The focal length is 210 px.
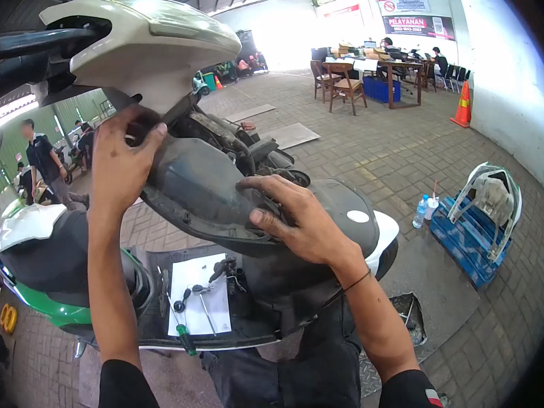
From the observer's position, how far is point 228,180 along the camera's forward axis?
0.271m

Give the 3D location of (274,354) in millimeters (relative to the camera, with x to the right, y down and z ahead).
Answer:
(26, 644, 726)

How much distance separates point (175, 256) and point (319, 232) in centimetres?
69.2

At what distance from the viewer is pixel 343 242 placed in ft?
0.828

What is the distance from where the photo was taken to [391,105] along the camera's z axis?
2.624 meters

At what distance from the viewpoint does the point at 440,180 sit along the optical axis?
1.315 metres

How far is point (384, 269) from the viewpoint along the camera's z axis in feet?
2.391

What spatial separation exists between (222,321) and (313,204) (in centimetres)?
46.4

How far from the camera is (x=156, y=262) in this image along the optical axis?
0.718 m

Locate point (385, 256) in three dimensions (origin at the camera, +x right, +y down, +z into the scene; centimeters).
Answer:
(42.5, 19.2, 67.5)

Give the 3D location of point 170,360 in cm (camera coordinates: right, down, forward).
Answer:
(-49.1, 80.5, 74.9)

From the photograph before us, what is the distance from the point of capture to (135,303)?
0.542 meters

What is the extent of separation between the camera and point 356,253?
0.838ft

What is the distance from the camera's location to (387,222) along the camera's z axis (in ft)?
2.033

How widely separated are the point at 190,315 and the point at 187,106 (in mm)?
565

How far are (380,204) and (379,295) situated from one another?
119.0cm

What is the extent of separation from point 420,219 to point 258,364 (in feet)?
3.805
